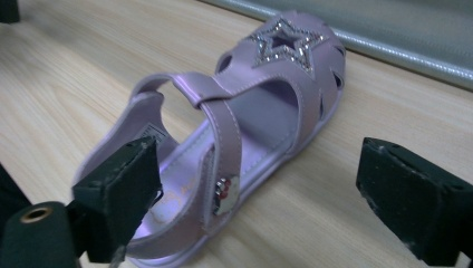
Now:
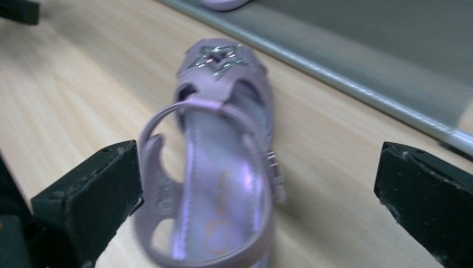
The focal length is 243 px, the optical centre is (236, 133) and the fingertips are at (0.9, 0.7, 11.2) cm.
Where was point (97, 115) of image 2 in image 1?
[107, 123]
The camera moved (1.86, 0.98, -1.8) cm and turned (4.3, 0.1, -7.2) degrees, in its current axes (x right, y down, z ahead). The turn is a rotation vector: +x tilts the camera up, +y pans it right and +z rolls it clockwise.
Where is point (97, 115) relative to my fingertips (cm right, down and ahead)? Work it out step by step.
In image 1: (107, 123)
Lens distortion: small
With the camera's turn undone = (107, 123) rotated by (-4.3, -0.1, 7.2) degrees = (108, 125)
Disparity in x = 108 − 97 = 11 px
Pixels from centre = 108 − 236 = -128 px
Depth = (focal length × move right − pixels from centre × move ahead) ÷ disparity = (243 × 1.86 − (-128) × (-1.8)) ÷ 11 = (451.98 − 230.4) ÷ 11 = 221.58 ÷ 11 = 20.1 cm
Right of the camera = (x − centre x) × depth ÷ focal length = (97 − 236) × 20.1 ÷ 243 = -11.5 cm
Down from the camera = (y − centre y) × depth ÷ focal length = (115 − 133) × 20.1 ÷ 243 = -1.5 cm
Offset = (right, down, depth) − fingertips = (-11.5, -1.5, 20.1) − (0.9, 0.7, 11.2) = (-12.4, -2.2, 8.9) cm
Between the fingers? no
